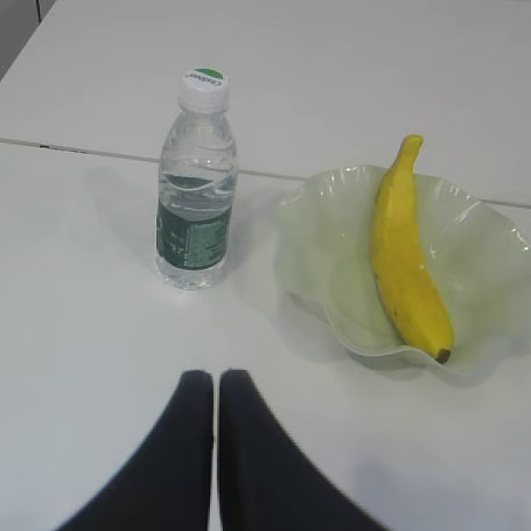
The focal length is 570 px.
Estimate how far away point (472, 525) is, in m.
0.357
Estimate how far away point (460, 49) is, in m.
0.834
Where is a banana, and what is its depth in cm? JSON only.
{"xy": [410, 297], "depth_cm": 43.4}
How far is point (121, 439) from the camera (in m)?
0.378
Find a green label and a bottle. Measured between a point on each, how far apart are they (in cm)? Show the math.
Green label: at (193, 245), depth ~ 42.7 cm
Bottle: at (197, 175), depth ~ 39.2 cm
Offset in the image plane ~ 4.7 cm
Depth offset = 42.7 - 39.2 = 3.5 cm
Distance = sqrt(offset in the image plane**2 + depth offset**2) = sqrt(4.7**2 + 3.5**2) = 5.9 cm
